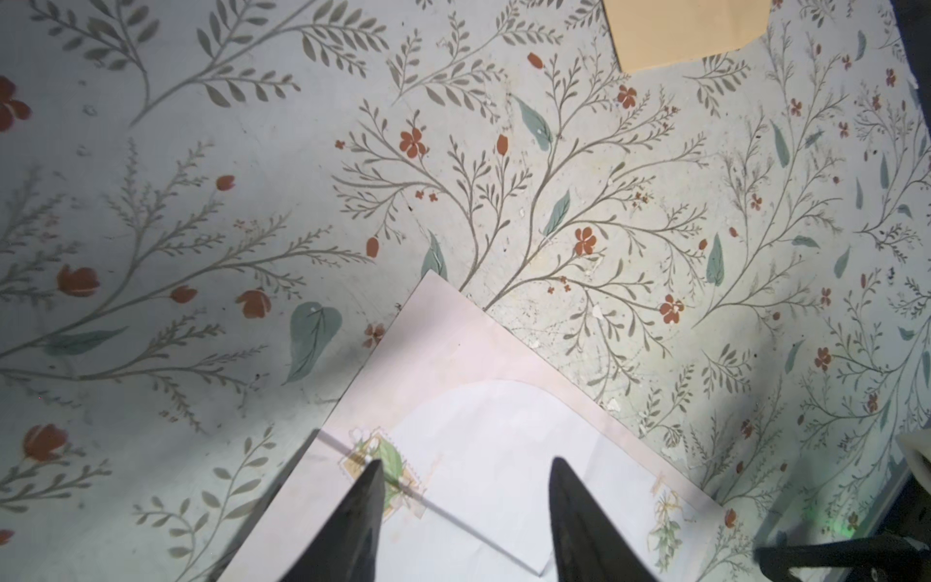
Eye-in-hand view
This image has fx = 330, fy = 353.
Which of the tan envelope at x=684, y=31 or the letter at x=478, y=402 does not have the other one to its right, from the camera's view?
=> The tan envelope
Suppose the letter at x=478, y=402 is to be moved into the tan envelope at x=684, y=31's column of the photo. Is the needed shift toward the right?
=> Yes
